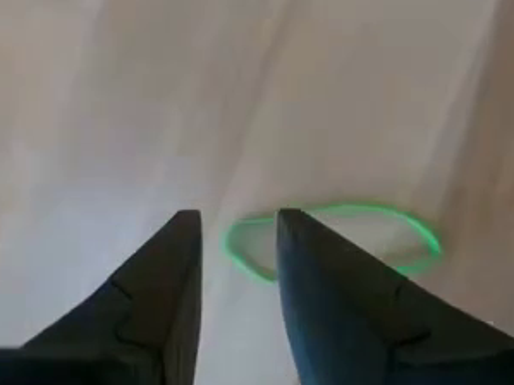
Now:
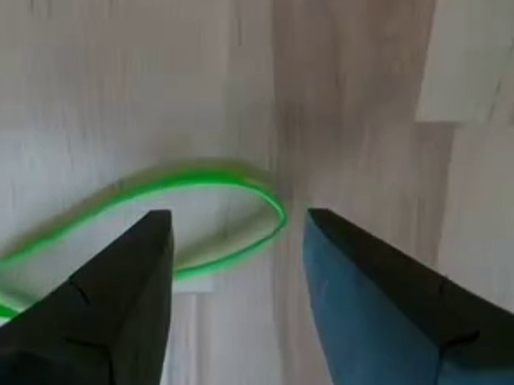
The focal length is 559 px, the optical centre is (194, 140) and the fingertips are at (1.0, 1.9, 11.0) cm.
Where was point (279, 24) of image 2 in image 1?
[469, 138]
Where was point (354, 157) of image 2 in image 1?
[490, 231]
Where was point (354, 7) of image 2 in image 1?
out of view
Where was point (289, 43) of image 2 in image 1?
[472, 150]
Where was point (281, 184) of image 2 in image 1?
[441, 230]
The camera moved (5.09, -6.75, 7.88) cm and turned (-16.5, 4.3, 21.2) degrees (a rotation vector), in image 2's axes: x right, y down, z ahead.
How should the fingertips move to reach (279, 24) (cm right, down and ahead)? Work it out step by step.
Match in image 1: (469, 138)
Lens distortion: small
With the camera's turn undone = (469, 138) rotated by (16.5, -4.3, -21.2) degrees = (386, -119)
Shift in y = -119 − 24 = -143 px
Pixels from centre = -119 − 140 = -259 px
Depth = (focal length × move down − pixels from centre × move ahead) ÷ shift = (559 × (-6.75) − (-259) × 7.88) ÷ (-143) = (-3773.25 − (-2040.92)) ÷ (-143) = -1732.33 ÷ (-143) = 12.1 cm
Right of the camera = (x − centre x) × depth ÷ focal length = (279 − 194) × 12.1 ÷ 559 = 1.8 cm
Down from the camera = (y − centre y) × depth ÷ focal length = (24 − 140) × 12.1 ÷ 559 = -2.5 cm
From the fingertips = (right, down, depth) − fingertips = (1.8, -2.5, 12.1) − (1.0, 1.9, 11.0) = (0.8, -4.4, 1.1) cm
If I closed now, would that point be between the fingertips? no
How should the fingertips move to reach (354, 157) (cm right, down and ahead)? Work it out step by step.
Match in image 1: (490, 231)
Lens distortion: small
With the camera's turn undone = (490, 231) rotated by (16.5, -4.3, -21.2) degrees = (428, -32)
Shift in y = -32 − 157 = -189 px
Pixels from centre = -32 − 140 = -172 px
Depth = (focal length × move down − pixels from centre × move ahead) ÷ shift = (559 × (-6.75) − (-172) × 7.88) ÷ (-189) = (-3773.25 − (-1355.36)) ÷ (-189) = -2417.89 ÷ (-189) = 12.8 cm
Right of the camera = (x − centre x) × depth ÷ focal length = (354 − 194) × 12.8 ÷ 559 = 3.7 cm
Down from the camera = (y − centre y) × depth ÷ focal length = (157 − 140) × 12.8 ÷ 559 = 0.4 cm
From the fingertips = (right, down, depth) − fingertips = (3.7, 0.4, 12.8) − (1.0, 1.9, 11.0) = (2.7, -1.5, 1.8) cm
If I closed now, would that point be between the fingertips? no
